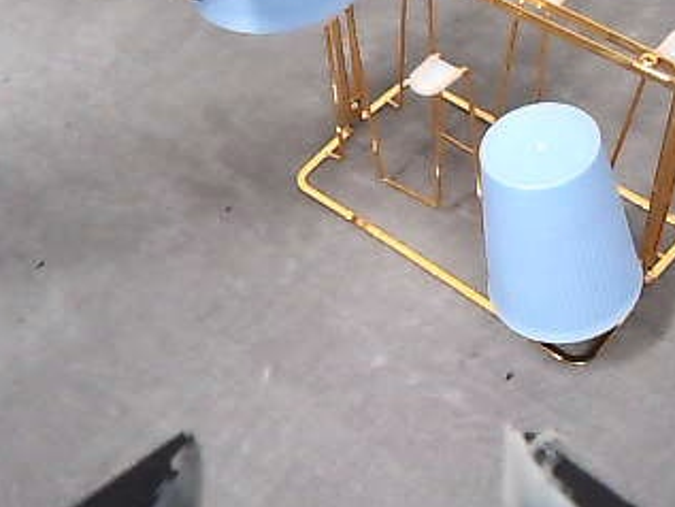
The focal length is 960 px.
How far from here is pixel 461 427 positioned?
51.7cm

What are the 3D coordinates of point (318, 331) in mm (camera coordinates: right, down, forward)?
(-11, 46, 561)

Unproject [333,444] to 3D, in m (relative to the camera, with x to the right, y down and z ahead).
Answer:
(-0.002, 0.103, 0.517)

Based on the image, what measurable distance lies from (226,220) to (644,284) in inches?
10.25

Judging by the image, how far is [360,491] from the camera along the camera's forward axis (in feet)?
1.642

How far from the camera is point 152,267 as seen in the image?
597 mm

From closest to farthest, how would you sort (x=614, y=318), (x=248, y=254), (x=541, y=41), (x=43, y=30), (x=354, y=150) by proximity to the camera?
(x=614, y=318) < (x=248, y=254) < (x=354, y=150) < (x=541, y=41) < (x=43, y=30)

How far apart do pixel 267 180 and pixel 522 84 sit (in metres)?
0.191

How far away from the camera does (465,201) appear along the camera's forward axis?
0.610m

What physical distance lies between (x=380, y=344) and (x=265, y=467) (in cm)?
9.7

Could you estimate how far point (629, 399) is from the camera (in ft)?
1.701

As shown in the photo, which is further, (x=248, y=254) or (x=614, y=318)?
(x=248, y=254)

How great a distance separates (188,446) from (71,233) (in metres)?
0.517

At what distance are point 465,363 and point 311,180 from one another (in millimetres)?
169

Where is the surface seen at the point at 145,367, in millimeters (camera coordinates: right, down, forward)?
(-110, 66, 555)

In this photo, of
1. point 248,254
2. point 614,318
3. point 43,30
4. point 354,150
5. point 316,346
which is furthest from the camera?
point 43,30

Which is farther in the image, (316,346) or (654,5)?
(654,5)

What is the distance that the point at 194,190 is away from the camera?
632 mm

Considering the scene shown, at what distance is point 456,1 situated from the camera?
0.724m

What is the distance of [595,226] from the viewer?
0.448 metres

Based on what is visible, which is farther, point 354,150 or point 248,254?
point 354,150

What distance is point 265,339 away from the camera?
56.0 centimetres

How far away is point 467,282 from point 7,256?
0.288 metres
